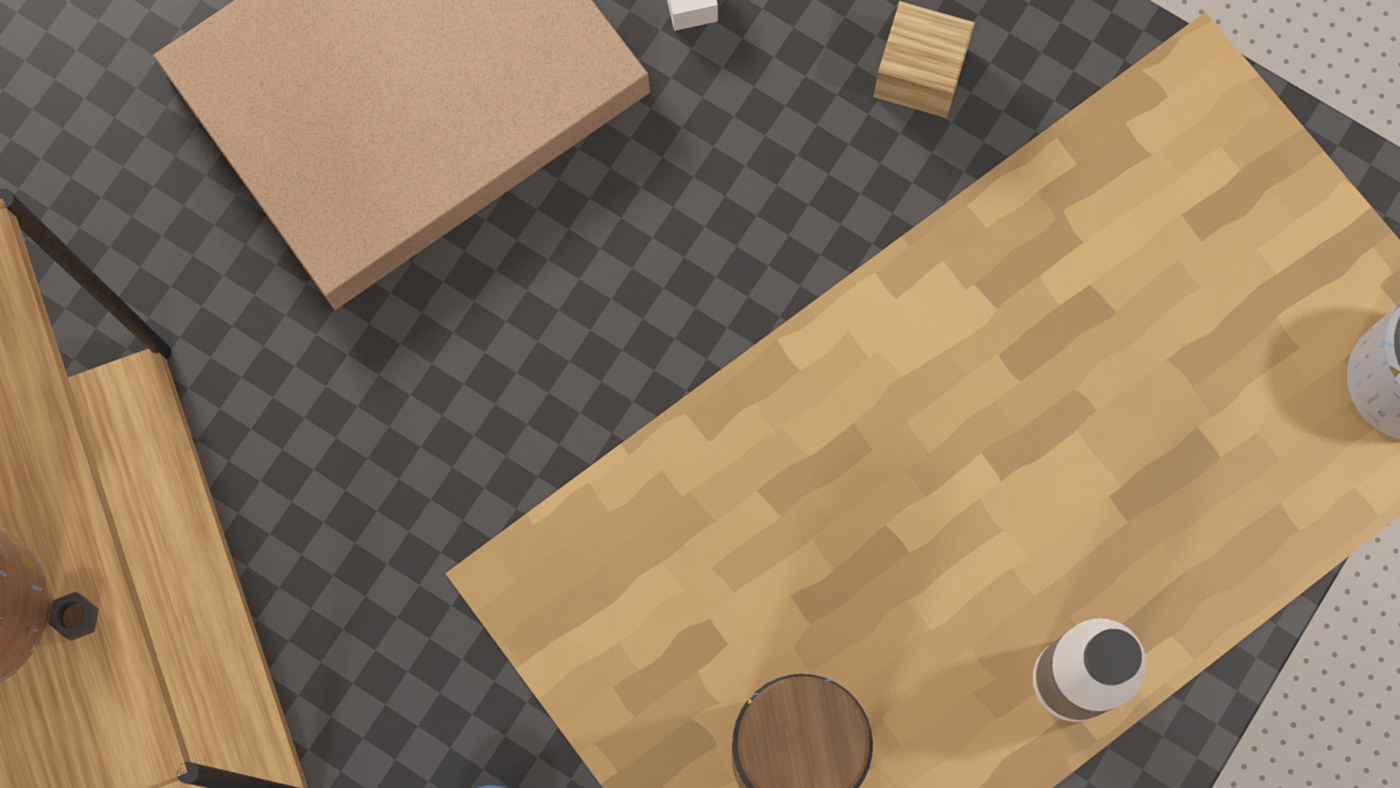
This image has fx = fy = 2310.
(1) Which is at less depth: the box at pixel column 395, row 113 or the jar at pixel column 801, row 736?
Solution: the jar
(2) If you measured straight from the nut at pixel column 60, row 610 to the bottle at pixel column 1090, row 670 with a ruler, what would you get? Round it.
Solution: 2 feet
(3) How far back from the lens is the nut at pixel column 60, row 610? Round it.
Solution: 4 feet
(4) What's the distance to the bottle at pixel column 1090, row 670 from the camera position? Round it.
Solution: 4 feet
